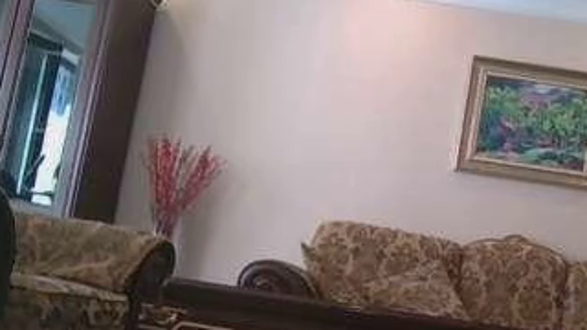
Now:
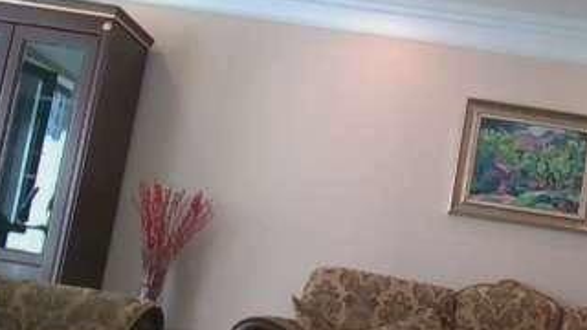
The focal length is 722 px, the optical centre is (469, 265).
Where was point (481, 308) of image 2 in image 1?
[487, 261]
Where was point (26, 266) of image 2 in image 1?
hidden
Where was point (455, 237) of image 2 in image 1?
[461, 193]
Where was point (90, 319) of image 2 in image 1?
[104, 248]
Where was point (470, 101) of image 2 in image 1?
[476, 59]
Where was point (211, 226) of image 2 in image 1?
[219, 182]
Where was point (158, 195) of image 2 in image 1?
[167, 149]
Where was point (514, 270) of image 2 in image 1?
[520, 225]
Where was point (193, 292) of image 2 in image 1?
[201, 248]
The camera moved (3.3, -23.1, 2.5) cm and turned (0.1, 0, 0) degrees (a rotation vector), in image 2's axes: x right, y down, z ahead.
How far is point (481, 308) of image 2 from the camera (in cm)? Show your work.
Same point in image 1: (487, 261)
Lens distortion: small
Corrected for the turn = (487, 261) rotated by (-0.1, 0, 0) degrees = (487, 262)
Disparity in y = 262 - 308 = -46 px
Pixels from centre = 262 - 265 = -3 px
Depth = (focal length × move down - pixels from centre × move ahead) / disparity = (722 × (-23.1) - (-3) × 2.5) / (-46) = (-16678.2 - (-7.5)) / (-46) = -16670.7 / (-46) = 362.4 cm
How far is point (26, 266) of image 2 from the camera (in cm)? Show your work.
Same point in image 1: hidden, so can't triangulate
Depth ≈ 347.3 cm
